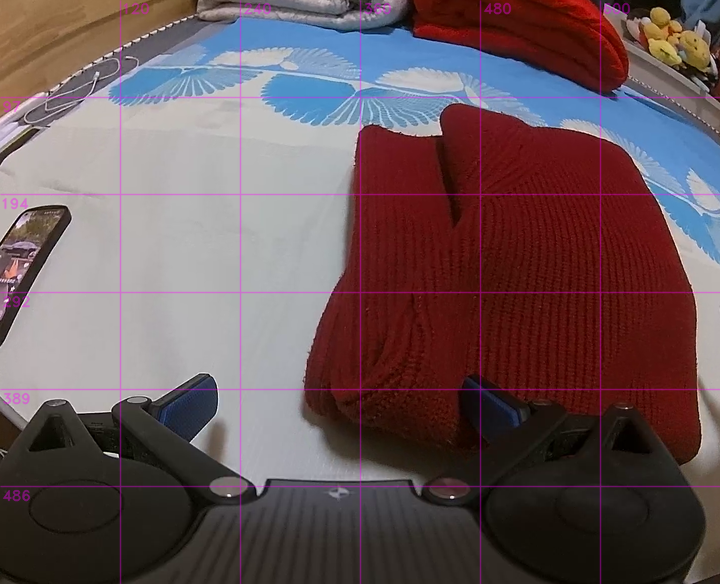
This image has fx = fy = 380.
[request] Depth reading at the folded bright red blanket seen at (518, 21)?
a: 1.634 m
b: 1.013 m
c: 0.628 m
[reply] c
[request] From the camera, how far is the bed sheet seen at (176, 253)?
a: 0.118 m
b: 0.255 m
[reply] b
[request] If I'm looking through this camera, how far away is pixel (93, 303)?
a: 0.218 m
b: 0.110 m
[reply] a
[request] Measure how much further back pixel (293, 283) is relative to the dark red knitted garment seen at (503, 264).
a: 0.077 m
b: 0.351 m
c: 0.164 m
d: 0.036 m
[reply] a
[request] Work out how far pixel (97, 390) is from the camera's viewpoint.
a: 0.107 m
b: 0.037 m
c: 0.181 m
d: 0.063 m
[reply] c
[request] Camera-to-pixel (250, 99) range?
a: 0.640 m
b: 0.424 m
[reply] b
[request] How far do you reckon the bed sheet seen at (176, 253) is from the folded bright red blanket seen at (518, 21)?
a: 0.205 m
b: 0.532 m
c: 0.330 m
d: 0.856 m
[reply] d
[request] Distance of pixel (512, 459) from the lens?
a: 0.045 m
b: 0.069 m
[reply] b
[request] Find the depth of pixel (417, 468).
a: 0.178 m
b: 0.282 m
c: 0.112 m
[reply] a
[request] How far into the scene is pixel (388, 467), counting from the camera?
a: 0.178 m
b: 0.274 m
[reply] a
